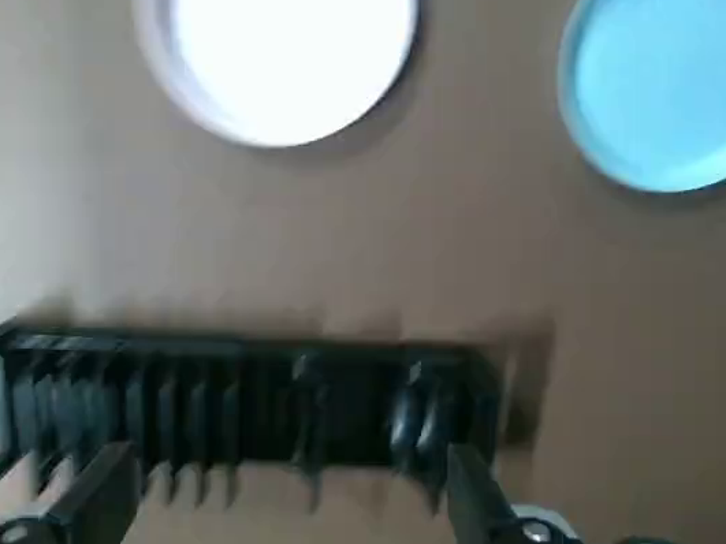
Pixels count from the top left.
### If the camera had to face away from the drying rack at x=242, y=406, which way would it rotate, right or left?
right

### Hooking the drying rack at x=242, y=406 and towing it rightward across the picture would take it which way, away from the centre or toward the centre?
toward the centre

